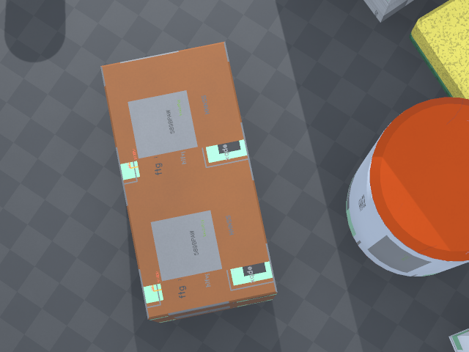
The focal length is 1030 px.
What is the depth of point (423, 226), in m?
0.450
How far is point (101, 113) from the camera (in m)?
0.572
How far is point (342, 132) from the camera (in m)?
0.570
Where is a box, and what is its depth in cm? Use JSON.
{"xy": [188, 183], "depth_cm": 48.5}
